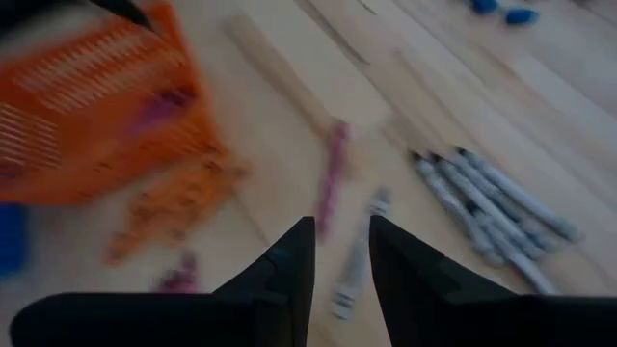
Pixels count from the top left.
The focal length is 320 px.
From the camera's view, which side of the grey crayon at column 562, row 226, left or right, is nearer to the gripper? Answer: left
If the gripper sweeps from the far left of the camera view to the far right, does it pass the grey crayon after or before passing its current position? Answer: after
